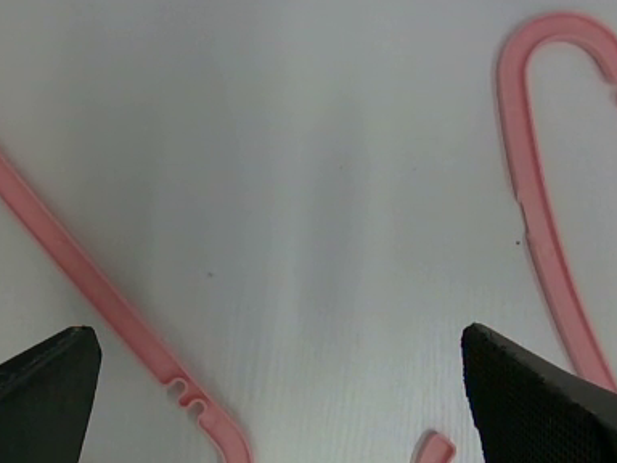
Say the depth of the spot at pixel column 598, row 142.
around 14.6 inches
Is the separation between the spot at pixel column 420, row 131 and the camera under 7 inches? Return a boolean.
false
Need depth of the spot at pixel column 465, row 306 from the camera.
around 13.7 inches
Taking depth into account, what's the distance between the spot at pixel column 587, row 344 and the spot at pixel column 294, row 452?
around 6.8 inches
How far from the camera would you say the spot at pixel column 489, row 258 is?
around 13.9 inches
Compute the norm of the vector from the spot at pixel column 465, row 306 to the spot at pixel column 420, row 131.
around 3.9 inches
